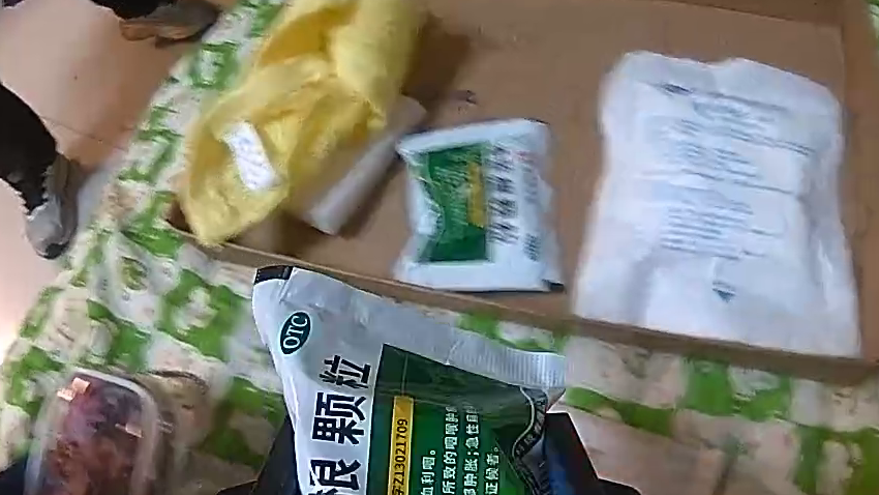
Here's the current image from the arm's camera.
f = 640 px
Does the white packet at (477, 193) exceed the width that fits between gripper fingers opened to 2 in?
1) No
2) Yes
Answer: 2
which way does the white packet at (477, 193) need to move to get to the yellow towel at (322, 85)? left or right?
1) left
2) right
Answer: 1
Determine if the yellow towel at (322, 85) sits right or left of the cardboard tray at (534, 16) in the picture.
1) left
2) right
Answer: 1
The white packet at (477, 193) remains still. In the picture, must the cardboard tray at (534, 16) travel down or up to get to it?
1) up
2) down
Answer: 2
